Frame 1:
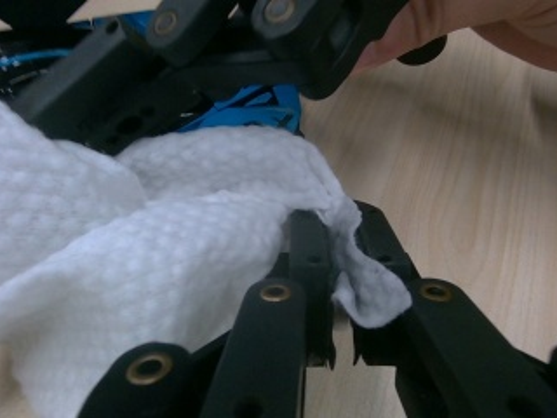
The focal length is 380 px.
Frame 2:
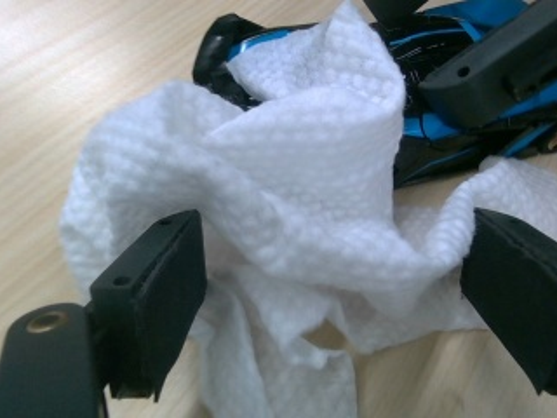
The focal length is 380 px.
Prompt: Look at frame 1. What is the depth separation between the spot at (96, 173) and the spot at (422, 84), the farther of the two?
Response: Approximately 4.4 in.

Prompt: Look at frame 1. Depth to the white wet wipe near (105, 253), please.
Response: 2.8 in or so.

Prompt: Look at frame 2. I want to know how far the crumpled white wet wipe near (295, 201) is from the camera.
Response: About 3.1 in.

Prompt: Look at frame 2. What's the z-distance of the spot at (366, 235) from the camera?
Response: Roughly 3.0 in.

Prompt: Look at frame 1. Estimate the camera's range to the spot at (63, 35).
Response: About 4.4 in.

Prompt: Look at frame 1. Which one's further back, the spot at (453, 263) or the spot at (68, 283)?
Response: It's the spot at (453, 263).

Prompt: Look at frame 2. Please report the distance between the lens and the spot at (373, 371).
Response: It's about 3.9 in away.

